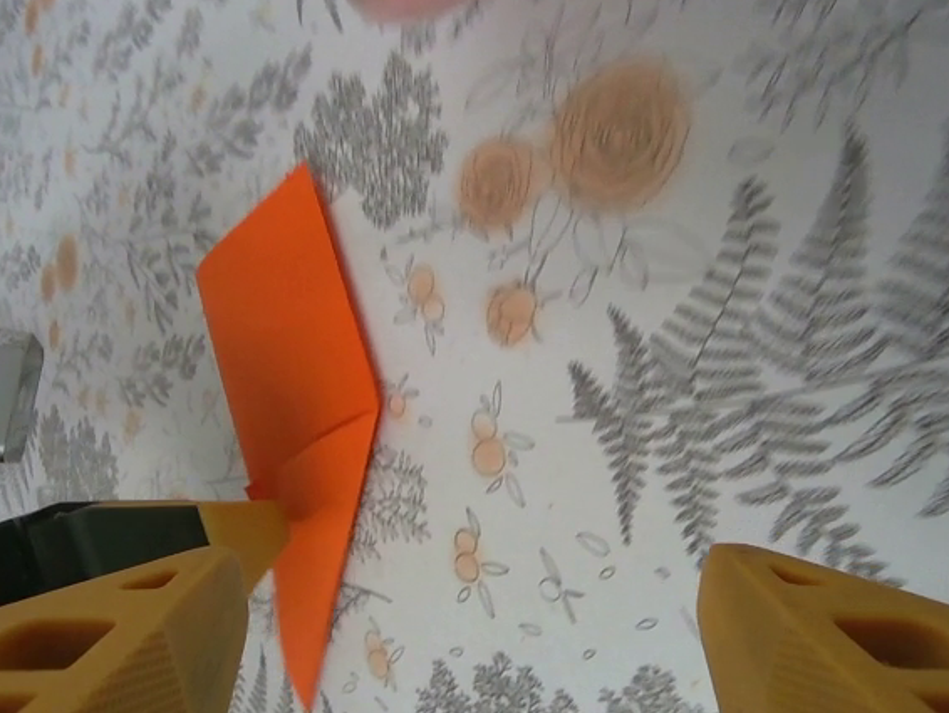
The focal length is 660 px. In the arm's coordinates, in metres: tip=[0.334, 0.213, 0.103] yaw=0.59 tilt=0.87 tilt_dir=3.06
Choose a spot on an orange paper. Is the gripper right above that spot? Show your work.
Orange paper: at (287, 336)
Where the gripper would land: (718, 491)
Gap right in the picture ≈ -0.171 m
Gap up in the picture ≈ 0.042 m
Picture right, in the arm's axes = (cos(yaw), sin(yaw)) = (cos(0.59), sin(0.59)) = (0.831, 0.556)
Picture up, in the arm's axes = (-sin(yaw), cos(yaw)) = (-0.556, 0.831)
Move = gap right * picture right + gap up * picture up = -0.171 * (0.831, 0.556) + 0.042 * (-0.556, 0.831) = (-0.165, -0.060) m
Goal = tip + move = (0.334, 0.213) + (-0.165, -0.060) = (0.169, 0.153) m
Length of the move = sqrt((-0.165)^2 + (-0.060)^2) = 0.176 m
Lined up (within 0.02 m)? 0.176 >= 0.02, so no
